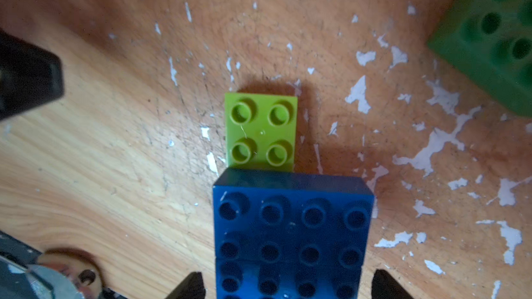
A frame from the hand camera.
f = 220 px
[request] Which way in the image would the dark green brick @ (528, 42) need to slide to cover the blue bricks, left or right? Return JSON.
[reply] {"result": "left"}
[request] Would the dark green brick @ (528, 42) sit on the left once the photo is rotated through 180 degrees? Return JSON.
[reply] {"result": "yes"}
